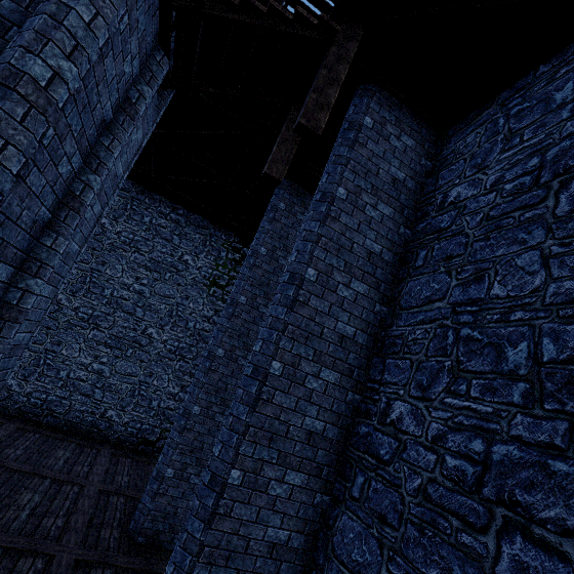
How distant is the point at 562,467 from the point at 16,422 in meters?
14.3

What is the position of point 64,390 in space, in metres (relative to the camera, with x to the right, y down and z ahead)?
(-8.36, 3.88, 12.02)

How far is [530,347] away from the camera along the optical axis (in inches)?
127

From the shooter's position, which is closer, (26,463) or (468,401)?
(468,401)

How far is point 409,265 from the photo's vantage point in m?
5.53

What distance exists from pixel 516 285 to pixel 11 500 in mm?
10192

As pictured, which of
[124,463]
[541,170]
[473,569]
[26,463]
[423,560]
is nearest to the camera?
[473,569]

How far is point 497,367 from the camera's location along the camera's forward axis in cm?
341

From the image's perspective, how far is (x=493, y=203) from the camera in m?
4.50

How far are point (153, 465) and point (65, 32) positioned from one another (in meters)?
12.8

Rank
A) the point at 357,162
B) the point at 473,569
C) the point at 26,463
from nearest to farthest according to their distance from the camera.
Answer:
the point at 473,569 < the point at 357,162 < the point at 26,463

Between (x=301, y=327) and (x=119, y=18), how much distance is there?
407 centimetres

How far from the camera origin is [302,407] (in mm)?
4697

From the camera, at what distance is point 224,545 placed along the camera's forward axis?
4045 millimetres

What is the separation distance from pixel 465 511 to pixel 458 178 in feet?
15.3

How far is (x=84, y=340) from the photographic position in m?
12.5

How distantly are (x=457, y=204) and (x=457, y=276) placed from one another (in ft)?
4.45

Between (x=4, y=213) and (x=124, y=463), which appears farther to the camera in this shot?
(x=124, y=463)

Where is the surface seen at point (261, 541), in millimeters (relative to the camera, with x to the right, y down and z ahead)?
(-337, 3386, 4226)

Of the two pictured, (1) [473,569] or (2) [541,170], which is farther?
(2) [541,170]

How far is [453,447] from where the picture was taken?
11.2 ft

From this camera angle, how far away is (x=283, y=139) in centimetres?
610

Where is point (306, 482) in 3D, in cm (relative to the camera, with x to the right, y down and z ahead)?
(28, 279, 457)
